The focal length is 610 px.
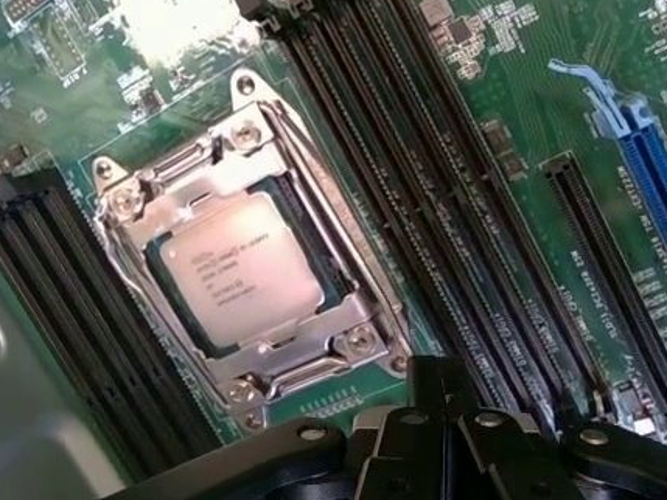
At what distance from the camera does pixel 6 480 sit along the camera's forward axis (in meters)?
0.21

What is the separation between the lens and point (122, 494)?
9.1cm

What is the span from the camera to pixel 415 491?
86mm

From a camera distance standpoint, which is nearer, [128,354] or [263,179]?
[263,179]

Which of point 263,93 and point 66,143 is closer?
point 263,93

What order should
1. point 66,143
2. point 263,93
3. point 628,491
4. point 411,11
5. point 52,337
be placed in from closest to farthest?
1. point 628,491
2. point 411,11
3. point 263,93
4. point 66,143
5. point 52,337

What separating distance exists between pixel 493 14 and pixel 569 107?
0.03 m

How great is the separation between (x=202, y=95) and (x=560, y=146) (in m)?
0.10

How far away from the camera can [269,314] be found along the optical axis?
0.624 ft

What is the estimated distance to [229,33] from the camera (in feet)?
0.57

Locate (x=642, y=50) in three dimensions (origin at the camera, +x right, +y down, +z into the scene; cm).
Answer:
(7.8, -5.1, 14.5)

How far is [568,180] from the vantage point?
0.494 ft

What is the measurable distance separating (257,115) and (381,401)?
0.318 feet

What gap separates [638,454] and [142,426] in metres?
0.17

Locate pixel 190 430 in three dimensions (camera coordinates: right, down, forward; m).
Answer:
(-0.049, 0.062, 0.220)

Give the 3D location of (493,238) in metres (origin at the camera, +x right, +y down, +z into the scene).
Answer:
(0.045, -0.003, 0.168)

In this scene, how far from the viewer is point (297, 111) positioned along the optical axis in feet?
0.57

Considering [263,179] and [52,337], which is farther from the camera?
[52,337]

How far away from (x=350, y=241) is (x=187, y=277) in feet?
0.17

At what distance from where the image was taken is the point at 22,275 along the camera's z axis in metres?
0.22

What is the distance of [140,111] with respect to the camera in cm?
19.1

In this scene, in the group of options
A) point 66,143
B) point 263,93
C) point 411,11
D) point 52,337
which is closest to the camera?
point 411,11

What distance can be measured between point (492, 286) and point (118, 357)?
0.13m
